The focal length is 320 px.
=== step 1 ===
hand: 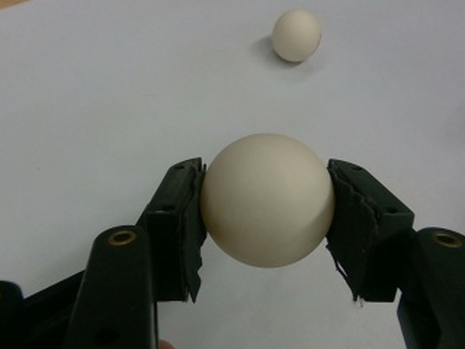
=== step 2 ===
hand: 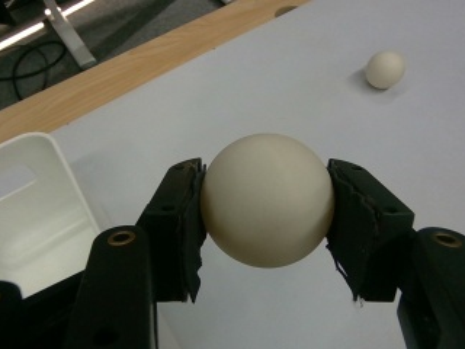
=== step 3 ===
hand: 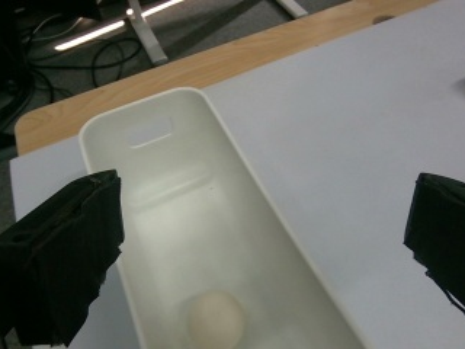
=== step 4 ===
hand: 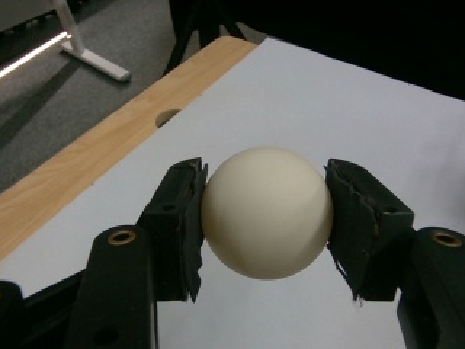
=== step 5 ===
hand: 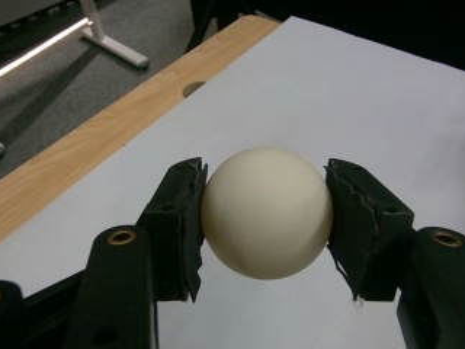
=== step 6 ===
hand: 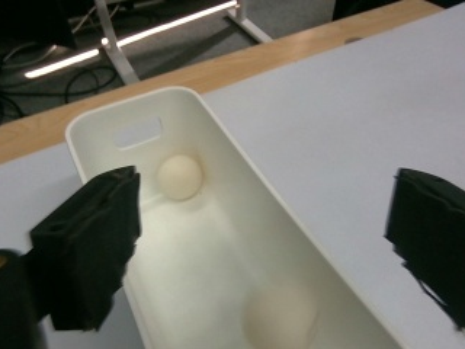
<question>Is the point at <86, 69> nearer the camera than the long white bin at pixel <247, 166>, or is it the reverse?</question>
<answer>The long white bin at pixel <247, 166></answer>
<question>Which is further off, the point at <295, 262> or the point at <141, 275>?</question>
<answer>The point at <141, 275></answer>
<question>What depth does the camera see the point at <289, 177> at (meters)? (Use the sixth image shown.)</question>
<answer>0.313 metres</answer>
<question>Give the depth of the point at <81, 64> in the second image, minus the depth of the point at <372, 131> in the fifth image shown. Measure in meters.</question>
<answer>0.933 metres</answer>
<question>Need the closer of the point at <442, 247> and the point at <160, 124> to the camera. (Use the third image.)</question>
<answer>The point at <442, 247></answer>
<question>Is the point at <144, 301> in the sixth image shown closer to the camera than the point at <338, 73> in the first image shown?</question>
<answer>Yes</answer>
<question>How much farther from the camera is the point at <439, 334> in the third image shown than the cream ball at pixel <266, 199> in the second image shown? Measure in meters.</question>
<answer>0.145 metres</answer>
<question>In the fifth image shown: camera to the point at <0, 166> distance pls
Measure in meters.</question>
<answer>1.200 metres</answer>
